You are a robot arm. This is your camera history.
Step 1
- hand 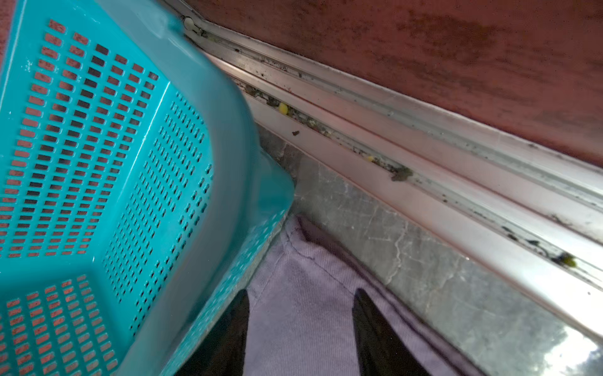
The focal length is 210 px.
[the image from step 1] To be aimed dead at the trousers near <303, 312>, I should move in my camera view down.
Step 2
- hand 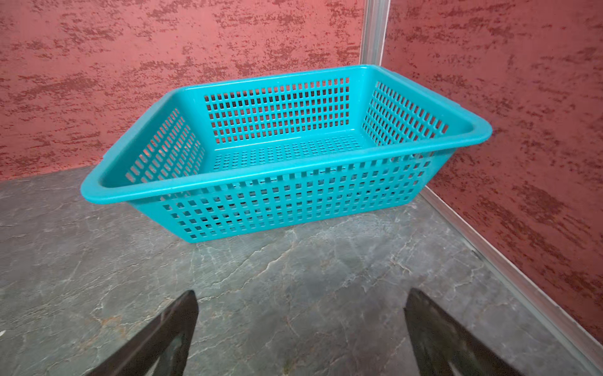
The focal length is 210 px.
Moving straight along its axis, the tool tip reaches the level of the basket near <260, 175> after 8.3 centimeters.
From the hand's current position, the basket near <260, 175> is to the left.
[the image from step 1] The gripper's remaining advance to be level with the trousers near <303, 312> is 3.7 centimeters.
